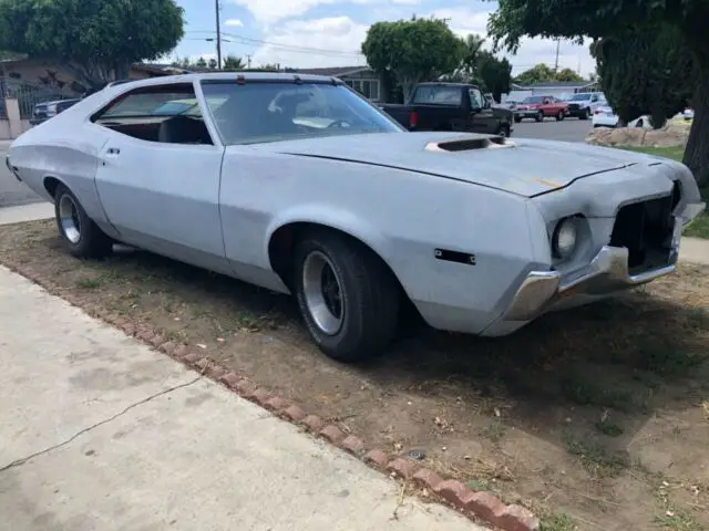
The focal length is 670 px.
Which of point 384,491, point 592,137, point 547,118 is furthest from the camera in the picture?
point 547,118

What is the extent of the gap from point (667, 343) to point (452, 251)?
171cm

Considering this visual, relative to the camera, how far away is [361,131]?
4402mm

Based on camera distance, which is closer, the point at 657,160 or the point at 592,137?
the point at 657,160

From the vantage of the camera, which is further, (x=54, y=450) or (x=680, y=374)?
(x=680, y=374)

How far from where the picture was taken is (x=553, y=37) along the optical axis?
8.00m

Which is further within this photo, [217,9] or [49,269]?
[217,9]

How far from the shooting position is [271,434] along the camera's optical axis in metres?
2.92

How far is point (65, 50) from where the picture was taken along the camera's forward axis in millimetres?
35312

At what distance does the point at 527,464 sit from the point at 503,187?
1.12 meters

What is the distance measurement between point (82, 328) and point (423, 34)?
44.5 meters

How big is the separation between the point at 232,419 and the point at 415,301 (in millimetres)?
997

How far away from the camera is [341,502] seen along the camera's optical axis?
2.45 m

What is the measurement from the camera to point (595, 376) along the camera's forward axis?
3389 mm

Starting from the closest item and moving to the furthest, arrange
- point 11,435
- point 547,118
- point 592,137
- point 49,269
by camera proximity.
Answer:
point 11,435 → point 49,269 → point 592,137 → point 547,118

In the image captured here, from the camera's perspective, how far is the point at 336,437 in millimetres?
2855

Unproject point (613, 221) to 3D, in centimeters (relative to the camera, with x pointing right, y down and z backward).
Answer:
(112, -19, -290)

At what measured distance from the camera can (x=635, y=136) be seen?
1789 cm

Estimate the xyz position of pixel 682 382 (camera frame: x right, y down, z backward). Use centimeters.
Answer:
(163, 58, -332)

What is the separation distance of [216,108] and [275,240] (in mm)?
1058

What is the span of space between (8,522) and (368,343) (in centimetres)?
172

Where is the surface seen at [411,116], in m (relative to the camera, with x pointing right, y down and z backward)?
(1.24, -3.24, -14.58)

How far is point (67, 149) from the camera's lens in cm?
522
